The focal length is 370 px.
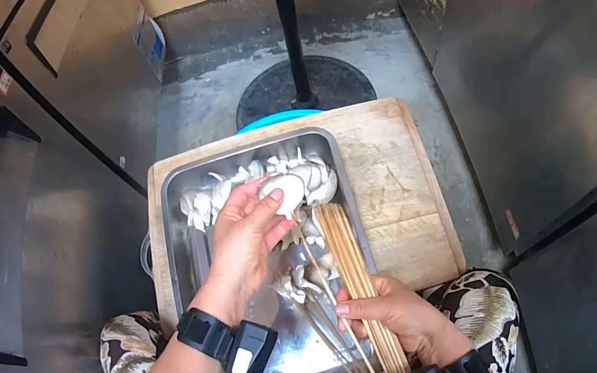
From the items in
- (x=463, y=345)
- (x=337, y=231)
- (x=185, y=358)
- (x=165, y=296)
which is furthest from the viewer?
(x=165, y=296)

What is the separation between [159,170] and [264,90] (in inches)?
22.10

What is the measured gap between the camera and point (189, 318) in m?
0.319

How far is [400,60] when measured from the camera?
3.911 ft

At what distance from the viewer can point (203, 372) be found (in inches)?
11.56

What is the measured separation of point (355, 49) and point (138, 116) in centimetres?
76.4

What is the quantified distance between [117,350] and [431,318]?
40.0cm

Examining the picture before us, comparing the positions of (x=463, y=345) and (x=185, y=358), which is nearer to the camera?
(x=185, y=358)

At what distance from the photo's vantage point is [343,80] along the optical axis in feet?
3.649

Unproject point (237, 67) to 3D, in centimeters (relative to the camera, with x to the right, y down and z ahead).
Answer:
(-22.4, -42.3, 124.2)

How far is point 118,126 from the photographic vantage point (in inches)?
28.77

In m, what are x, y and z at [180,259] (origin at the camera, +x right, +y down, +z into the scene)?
(-0.187, 0.109, 0.542)

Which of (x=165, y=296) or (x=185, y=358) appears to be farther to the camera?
(x=165, y=296)

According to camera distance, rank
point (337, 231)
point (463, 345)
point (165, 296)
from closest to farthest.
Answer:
point (463, 345)
point (337, 231)
point (165, 296)

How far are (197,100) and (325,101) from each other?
45.1 centimetres

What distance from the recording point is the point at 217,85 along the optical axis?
47.86 inches

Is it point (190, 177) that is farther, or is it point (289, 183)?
point (190, 177)

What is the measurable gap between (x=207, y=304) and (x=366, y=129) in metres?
0.414

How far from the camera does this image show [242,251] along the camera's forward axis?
1.161 ft

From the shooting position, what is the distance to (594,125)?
36.2 centimetres

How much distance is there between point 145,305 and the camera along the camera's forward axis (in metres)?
0.627

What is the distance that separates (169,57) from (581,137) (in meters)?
1.226

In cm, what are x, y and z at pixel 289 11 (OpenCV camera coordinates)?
(-3.3, -39.1, 75.4)
